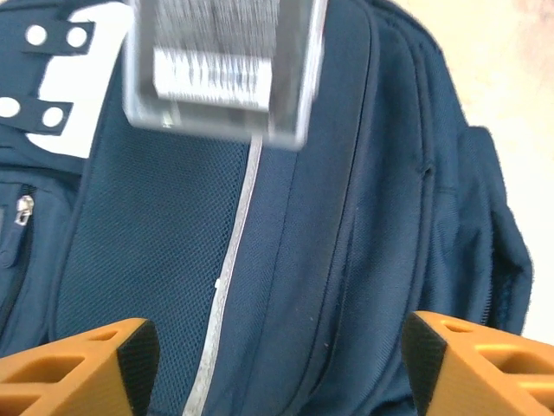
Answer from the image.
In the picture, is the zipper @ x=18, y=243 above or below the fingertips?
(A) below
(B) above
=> B
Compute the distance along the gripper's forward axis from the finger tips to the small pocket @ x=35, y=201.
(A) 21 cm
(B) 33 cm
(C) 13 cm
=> C
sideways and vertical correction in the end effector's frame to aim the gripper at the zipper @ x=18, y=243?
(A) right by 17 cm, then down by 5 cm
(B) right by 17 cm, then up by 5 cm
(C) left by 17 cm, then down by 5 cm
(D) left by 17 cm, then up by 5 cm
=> C
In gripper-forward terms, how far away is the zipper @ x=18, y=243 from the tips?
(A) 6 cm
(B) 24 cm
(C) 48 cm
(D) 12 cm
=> D
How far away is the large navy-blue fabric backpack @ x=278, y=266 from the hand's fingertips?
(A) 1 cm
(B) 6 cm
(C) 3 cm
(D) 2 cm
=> B
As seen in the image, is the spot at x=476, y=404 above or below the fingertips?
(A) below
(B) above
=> A
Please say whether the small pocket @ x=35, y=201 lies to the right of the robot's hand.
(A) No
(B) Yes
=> A
